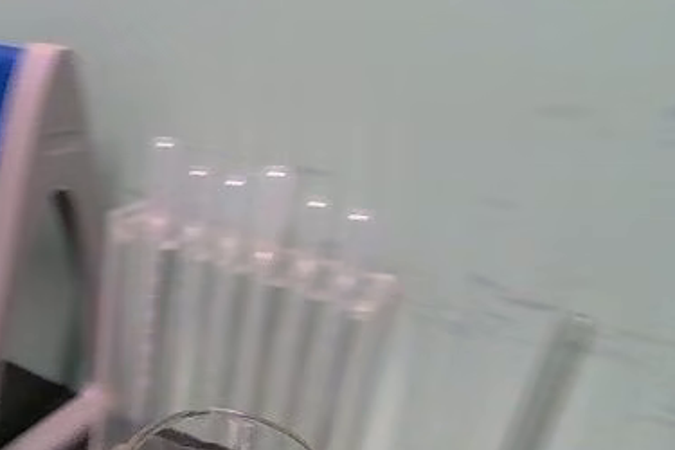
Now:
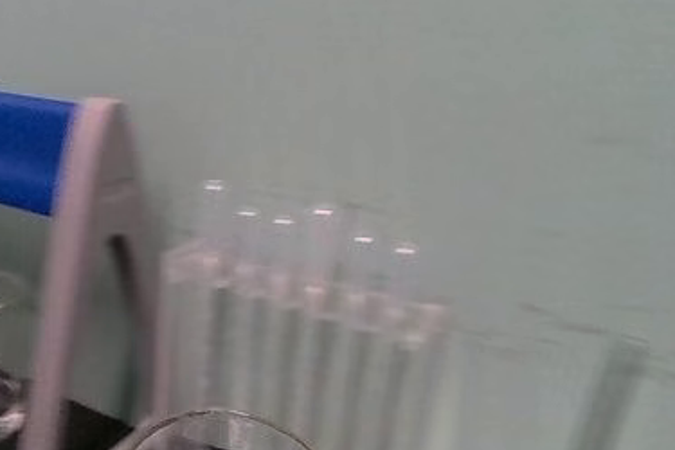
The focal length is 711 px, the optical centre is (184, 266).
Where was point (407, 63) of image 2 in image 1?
[370, 24]
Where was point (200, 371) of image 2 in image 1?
[145, 336]
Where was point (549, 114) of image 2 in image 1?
[511, 82]
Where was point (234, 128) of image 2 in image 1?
[189, 85]
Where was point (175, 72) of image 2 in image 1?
[130, 23]
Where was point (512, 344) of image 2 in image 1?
[460, 318]
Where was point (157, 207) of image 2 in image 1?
[106, 166]
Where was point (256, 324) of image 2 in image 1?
[204, 290]
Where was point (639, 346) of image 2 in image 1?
[586, 323]
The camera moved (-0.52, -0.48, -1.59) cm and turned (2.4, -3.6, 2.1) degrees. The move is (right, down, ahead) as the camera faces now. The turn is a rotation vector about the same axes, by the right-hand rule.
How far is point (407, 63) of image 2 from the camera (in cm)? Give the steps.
Same point in image 1: (370, 24)
Lens distortion: small
With the camera's turn undone = (370, 24) rotated by (-2.4, 3.6, -2.1) degrees = (407, 45)
Shift in y = 45 − 63 = -18 px
Pixels from centre = 45 − 266 = -221 px
Depth = (focal length × move down − pixels from centre × move ahead) ÷ shift = (711 × (-0.48) − (-221) × (-1.59)) ÷ (-18) = (-341.28 − 351.39) ÷ (-18) = -692.67 ÷ (-18) = 38.5 cm
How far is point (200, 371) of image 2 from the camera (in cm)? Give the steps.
Same point in image 1: (145, 336)
Lens distortion: small
With the camera's turn undone = (145, 336) rotated by (-2.4, 3.6, -2.1) degrees = (193, 367)
Shift in x = 193 − 200 = -7 px, too small to triangulate
Depth ≈ 45.6 cm
